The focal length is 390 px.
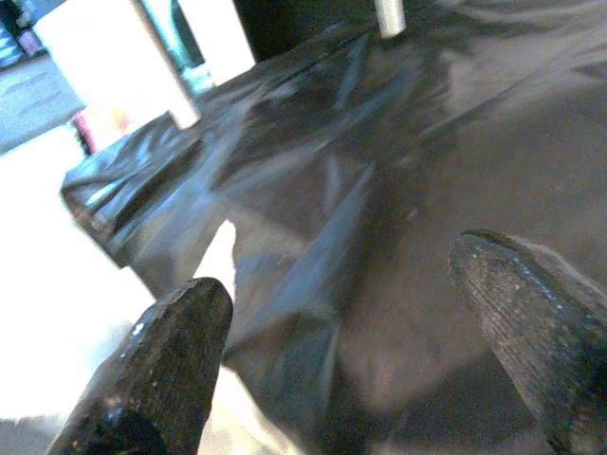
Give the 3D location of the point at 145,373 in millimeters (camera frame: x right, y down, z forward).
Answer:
(-26, 24, 62)

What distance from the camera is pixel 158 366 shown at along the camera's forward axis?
0.211 feet

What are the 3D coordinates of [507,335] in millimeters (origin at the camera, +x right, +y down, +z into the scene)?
(40, 22, 75)

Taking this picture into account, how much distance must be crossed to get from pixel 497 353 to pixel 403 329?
0.064 metres

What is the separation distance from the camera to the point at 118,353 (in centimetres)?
6.7

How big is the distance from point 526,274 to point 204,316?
0.066 meters

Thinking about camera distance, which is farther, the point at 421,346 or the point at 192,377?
the point at 421,346

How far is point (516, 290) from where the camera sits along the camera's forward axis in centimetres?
7.3

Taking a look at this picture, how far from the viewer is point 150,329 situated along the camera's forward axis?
0.068 metres

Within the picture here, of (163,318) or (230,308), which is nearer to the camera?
(163,318)

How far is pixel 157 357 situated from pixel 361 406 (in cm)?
9.6

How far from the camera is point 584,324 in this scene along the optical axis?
0.061 meters

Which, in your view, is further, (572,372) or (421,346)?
(421,346)

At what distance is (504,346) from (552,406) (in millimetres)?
14

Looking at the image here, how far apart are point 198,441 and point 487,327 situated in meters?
0.065

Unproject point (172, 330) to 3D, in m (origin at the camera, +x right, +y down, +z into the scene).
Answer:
(-0.024, 0.019, 0.069)

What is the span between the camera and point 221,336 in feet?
0.314

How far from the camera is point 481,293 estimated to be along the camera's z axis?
8.5cm

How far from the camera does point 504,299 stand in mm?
76

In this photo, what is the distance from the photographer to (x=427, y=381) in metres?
0.134

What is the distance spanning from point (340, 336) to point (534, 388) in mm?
87
